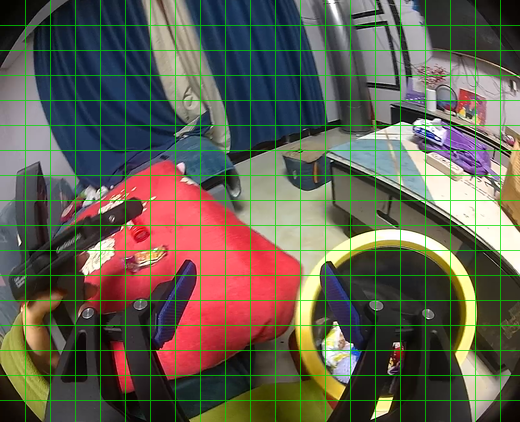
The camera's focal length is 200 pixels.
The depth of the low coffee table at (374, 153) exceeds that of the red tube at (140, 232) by 336 millimeters.
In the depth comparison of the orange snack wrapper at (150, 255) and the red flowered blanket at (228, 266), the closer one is the red flowered blanket.
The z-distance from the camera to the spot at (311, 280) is 257 millimeters.
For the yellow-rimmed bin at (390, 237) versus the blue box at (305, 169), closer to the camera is the yellow-rimmed bin.
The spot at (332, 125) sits 2134 millimeters from the camera.
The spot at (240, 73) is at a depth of 1487 millimeters.
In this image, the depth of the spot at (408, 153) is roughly 595 millimeters.
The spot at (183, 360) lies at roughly 162 millimeters from the camera.
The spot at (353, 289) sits 84 millimeters from the camera.
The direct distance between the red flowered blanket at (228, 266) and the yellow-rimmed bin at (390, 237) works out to 253 millimeters.
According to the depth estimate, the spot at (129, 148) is 1374 millimeters from the camera.
